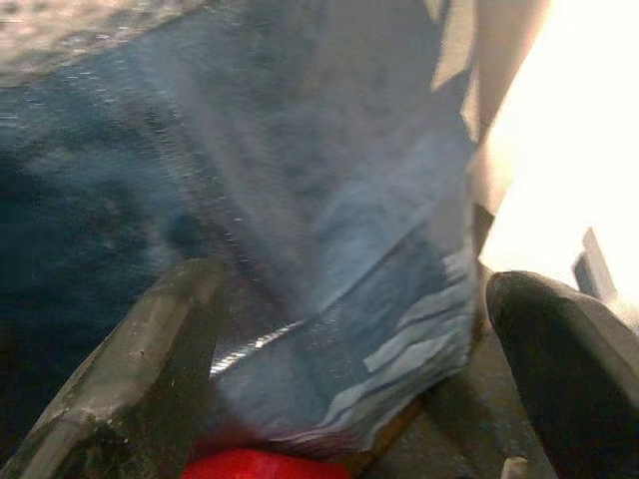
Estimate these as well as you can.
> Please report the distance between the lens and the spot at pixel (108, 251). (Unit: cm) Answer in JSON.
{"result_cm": 18.9}
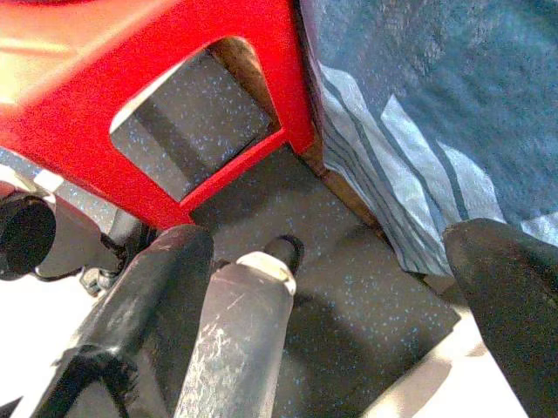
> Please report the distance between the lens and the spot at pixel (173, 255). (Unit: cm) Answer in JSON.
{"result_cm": 7.5}
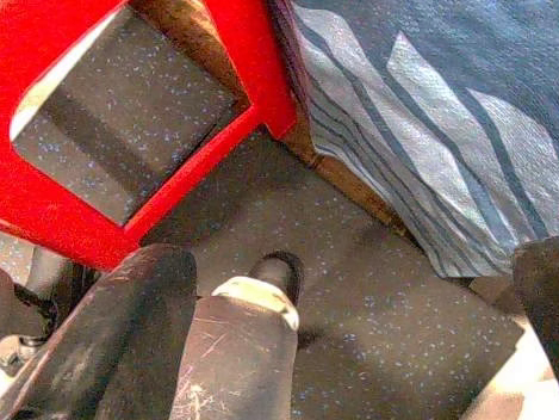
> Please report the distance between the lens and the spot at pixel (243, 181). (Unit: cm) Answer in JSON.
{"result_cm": 63.5}
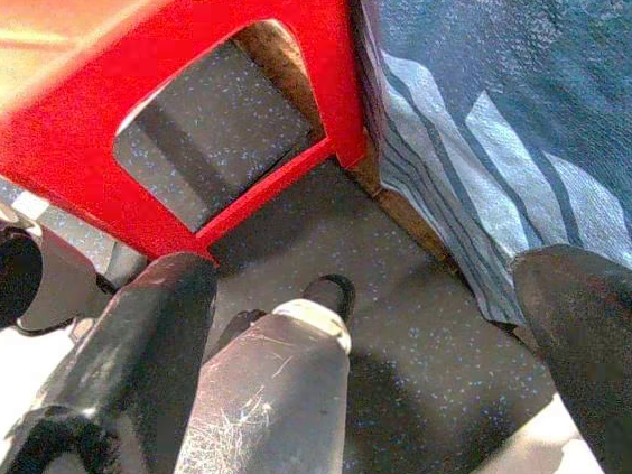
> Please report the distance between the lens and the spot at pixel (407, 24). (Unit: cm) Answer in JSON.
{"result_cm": 27.9}
